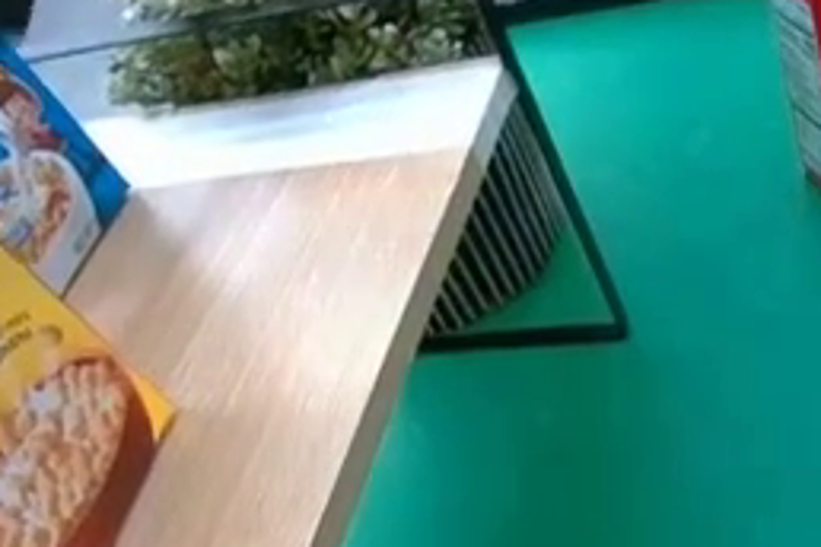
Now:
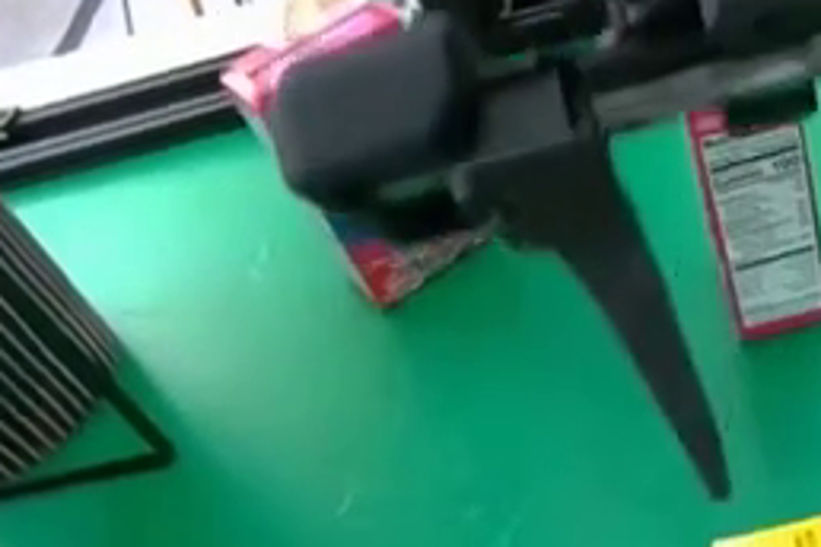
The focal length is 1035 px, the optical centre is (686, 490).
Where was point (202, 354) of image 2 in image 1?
[649, 231]
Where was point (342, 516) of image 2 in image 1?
[810, 423]
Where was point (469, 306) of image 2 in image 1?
out of view
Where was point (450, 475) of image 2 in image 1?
out of view
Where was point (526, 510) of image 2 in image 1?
out of view
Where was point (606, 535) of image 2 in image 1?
out of view
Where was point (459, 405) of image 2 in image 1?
out of view
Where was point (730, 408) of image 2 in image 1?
out of view
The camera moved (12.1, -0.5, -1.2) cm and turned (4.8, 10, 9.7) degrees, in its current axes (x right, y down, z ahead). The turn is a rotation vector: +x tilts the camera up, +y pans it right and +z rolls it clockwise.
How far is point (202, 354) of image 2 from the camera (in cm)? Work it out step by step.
In image 1: (649, 231)
Lens distortion: small
Without the rotation = (649, 231) rotated by (-4.8, -10, -9.7) degrees = (431, 341)
Shift in x = 431 - 202 = 229 px
Pixels from centre = 431 - 686 = -255 px
Depth = (focal length · move right - pixels from centre · move ahead) / shift = (1035 · 12.1 - (-255) · (-1.2)) / 229 = (12523.5 - 306) / 229 = 12217.5 / 229 = 53.4 cm
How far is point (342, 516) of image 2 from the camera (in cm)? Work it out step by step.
In image 1: (810, 423)
Lens distortion: small
Without the rotation = (810, 423) rotated by (-4.8, -10, -9.7) degrees = (624, 505)
Shift in x = 624 - 342 = 282 px
Pixels from centre = 624 - 686 = -62 px
Depth = (focal length · move right - pixels from centre · move ahead) / shift = (1035 · 12.1 - (-62) · (-1.2)) / 282 = (12523.5 - 74.4) / 282 = 12449.1 / 282 = 44.1 cm
